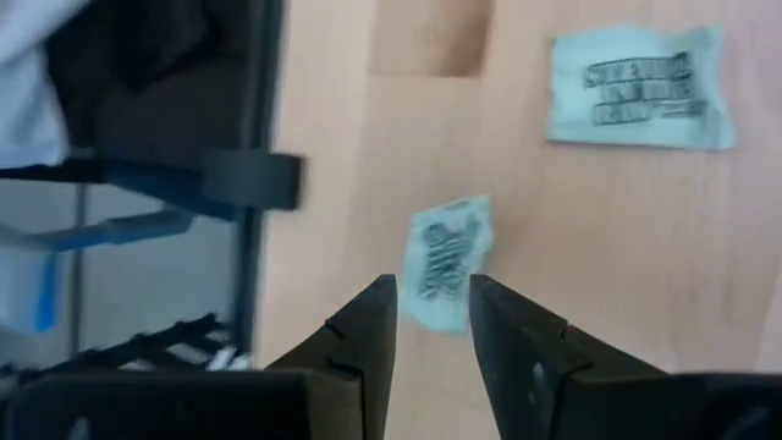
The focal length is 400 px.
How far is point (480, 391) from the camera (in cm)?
14.8
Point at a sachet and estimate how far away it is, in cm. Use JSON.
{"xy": [446, 264], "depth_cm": 14.8}
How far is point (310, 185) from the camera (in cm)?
17.3
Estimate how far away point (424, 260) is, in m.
0.15
